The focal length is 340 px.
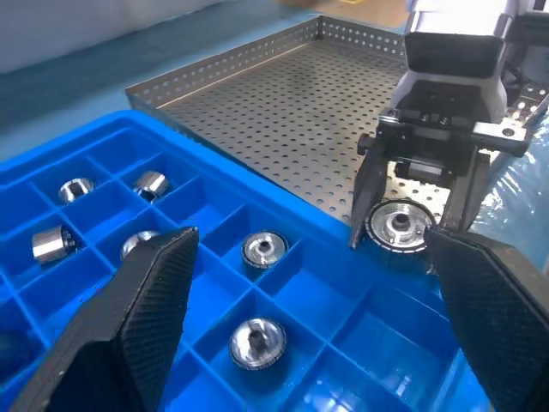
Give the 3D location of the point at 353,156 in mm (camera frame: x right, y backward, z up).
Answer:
(90, -369, 58)

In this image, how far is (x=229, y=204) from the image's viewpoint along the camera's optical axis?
11.03 inches

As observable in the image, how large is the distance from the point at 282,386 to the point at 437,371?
0.093 meters

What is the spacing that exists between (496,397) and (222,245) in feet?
0.685

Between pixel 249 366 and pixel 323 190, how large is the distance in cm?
19.0

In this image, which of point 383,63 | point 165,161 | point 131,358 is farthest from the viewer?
point 383,63

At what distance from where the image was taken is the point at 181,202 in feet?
0.930

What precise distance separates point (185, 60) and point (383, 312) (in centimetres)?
53.2

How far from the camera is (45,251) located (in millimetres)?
243

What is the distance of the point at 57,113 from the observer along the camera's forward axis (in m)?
0.463

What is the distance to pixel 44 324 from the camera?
213mm

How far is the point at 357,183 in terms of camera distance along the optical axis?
0.197m

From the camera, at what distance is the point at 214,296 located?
23.6 cm

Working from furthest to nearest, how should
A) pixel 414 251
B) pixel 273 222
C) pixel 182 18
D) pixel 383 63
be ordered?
pixel 182 18
pixel 383 63
pixel 273 222
pixel 414 251

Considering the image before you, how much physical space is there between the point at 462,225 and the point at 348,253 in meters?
0.069

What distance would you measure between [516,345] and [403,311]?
0.145 meters

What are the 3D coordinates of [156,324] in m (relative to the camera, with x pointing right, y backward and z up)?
(-0.025, -0.071, -0.025)

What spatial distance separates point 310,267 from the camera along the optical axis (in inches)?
9.60

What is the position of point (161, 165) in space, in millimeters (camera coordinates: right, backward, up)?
(-104, -316, 42)

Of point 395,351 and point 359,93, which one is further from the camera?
point 359,93

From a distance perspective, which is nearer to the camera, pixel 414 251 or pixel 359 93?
pixel 414 251

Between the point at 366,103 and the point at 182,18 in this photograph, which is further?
the point at 182,18

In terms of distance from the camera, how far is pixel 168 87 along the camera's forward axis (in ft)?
1.510
